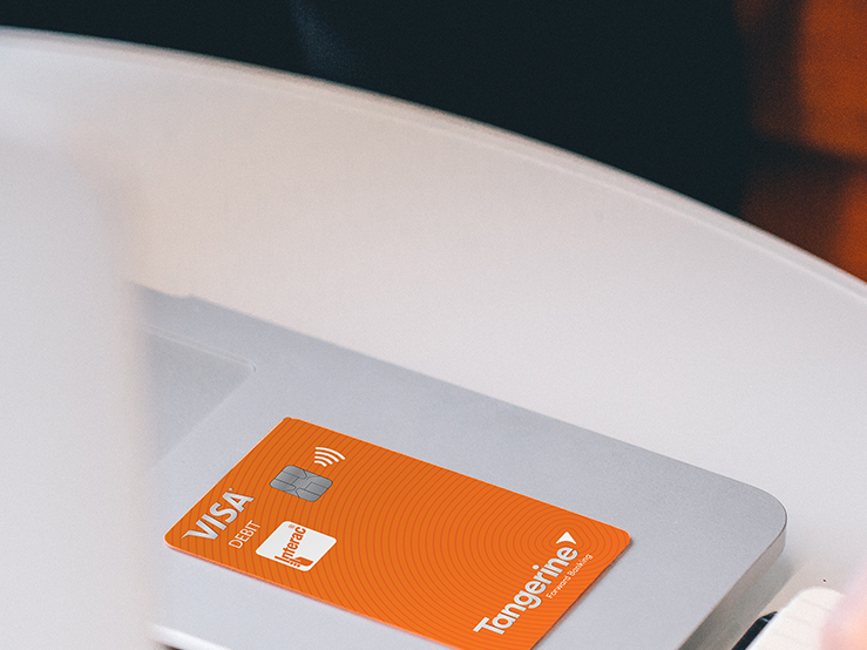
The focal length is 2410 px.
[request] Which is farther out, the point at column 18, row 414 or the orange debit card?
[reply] I'd go with the orange debit card.
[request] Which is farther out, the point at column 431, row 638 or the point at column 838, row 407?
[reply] I'd go with the point at column 838, row 407.
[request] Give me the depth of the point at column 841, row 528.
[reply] I'd estimate 54.2 cm.
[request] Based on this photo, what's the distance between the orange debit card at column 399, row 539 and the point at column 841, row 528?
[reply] Estimated: 10.6 cm.
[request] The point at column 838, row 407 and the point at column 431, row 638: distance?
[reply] 14.9 cm or so.
